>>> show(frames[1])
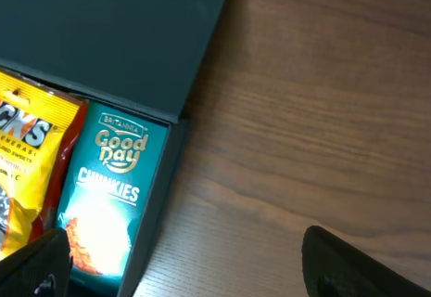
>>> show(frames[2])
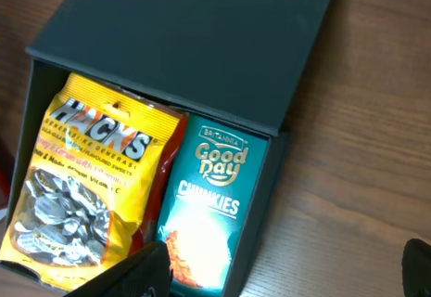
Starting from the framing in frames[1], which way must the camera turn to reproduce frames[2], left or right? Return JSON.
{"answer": "left"}
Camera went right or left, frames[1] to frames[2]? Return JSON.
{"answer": "left"}
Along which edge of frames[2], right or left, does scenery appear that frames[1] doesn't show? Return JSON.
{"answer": "left"}
